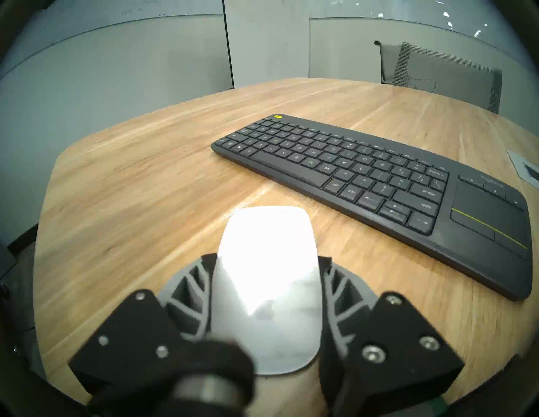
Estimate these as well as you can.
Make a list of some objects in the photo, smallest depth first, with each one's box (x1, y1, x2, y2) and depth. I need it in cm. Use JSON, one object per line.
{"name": "black keyboard", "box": [211, 115, 532, 300], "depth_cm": 16.3}
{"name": "gray mesh chair", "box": [374, 41, 401, 84], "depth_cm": 124.5}

